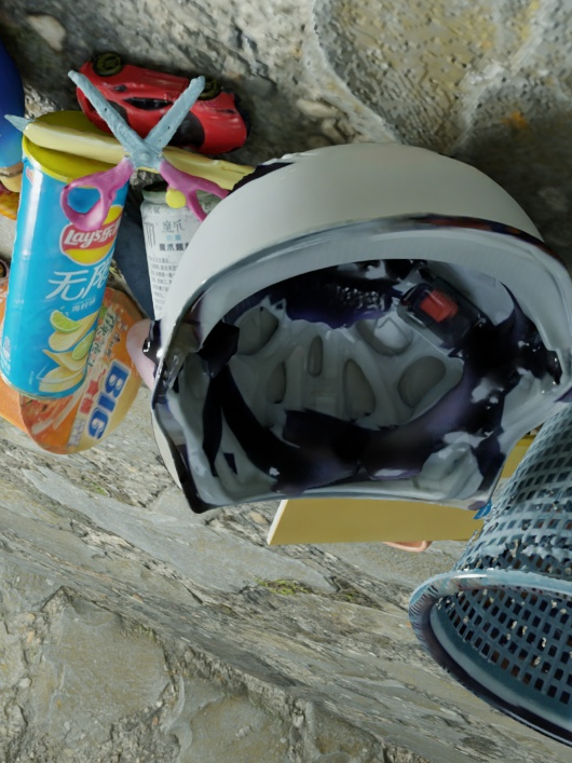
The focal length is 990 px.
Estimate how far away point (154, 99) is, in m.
0.561
